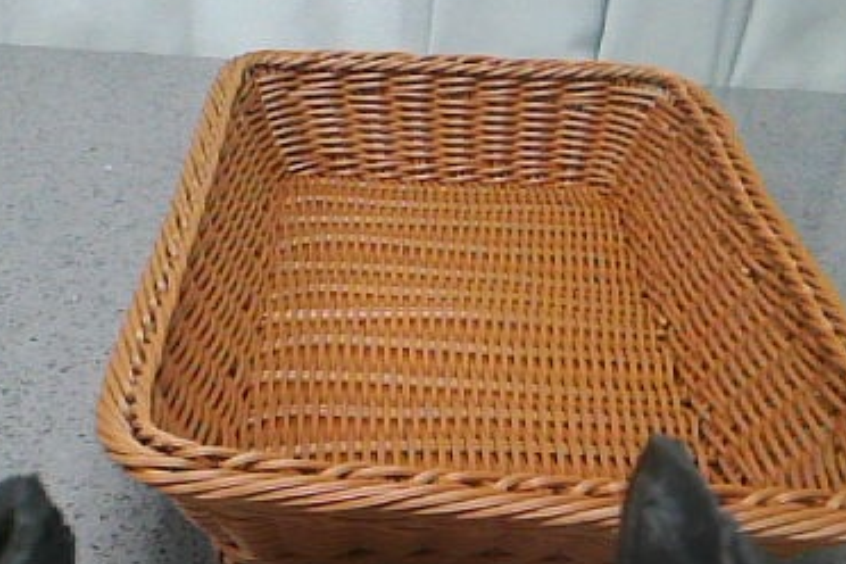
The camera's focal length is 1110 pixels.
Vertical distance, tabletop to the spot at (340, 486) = 6.7cm
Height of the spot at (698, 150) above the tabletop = 6.2cm
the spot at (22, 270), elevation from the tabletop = 0.0cm
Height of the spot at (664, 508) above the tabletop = 19.2cm
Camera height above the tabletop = 26.2cm
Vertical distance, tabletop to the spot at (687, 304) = 2.6cm
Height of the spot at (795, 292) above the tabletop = 6.3cm
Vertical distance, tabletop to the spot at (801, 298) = 6.4cm
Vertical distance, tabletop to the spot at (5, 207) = 0.0cm
